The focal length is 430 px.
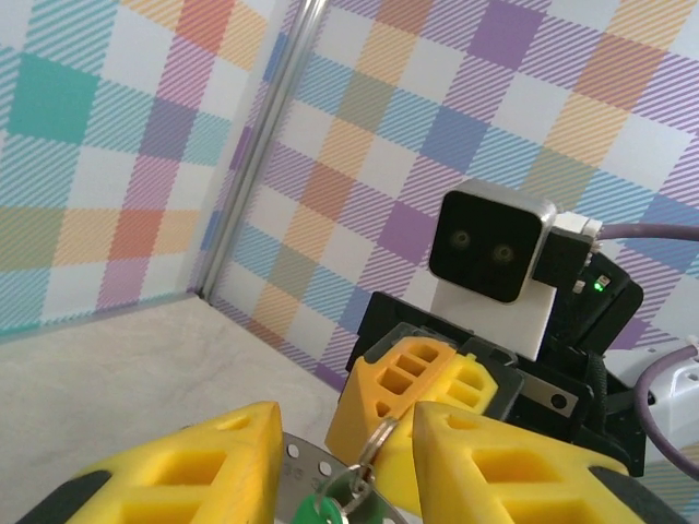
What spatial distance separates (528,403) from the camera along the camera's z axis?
181 mm

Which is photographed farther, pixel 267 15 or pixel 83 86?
pixel 267 15

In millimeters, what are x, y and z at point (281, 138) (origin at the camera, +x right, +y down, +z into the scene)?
(-122, -247, 843)

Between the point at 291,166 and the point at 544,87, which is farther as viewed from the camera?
the point at 291,166

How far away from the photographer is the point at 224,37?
2.184 ft

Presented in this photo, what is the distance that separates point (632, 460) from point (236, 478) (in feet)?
0.960

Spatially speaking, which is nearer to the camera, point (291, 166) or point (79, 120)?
point (79, 120)

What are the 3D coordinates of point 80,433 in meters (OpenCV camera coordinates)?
(-0.284, 0.184, 0.458)

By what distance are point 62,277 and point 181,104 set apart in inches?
12.25

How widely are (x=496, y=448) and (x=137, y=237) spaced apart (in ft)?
2.407

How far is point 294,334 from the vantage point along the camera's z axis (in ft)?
2.866

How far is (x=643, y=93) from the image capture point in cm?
61.6

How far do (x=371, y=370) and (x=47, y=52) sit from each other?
1.750ft

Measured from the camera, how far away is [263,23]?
28.54 inches

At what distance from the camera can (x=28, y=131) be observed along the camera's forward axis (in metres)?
0.484

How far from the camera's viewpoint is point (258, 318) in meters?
0.902

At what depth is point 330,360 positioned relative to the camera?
2.781 ft

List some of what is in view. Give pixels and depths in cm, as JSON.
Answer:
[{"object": "green tag", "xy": [326, 508], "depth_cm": 11.0}]
